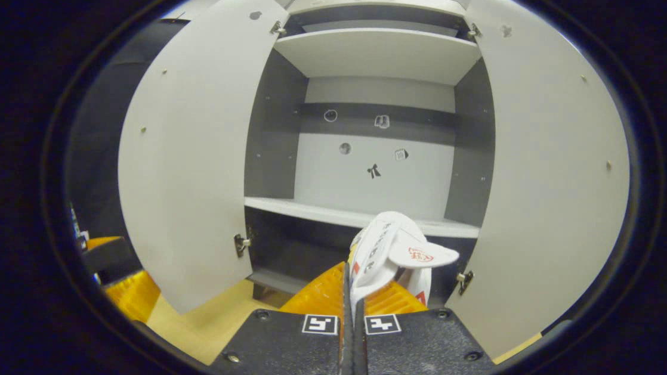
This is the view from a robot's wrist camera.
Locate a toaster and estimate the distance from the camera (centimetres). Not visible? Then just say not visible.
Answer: not visible
